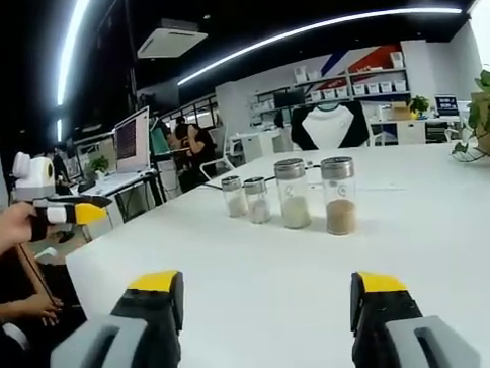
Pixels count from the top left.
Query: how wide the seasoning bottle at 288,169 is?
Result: 4.9 cm
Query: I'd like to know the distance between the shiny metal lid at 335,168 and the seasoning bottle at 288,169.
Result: 8.5 cm
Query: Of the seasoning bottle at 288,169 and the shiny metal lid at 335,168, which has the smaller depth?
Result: The shiny metal lid
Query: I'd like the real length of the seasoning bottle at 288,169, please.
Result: 12.9 cm
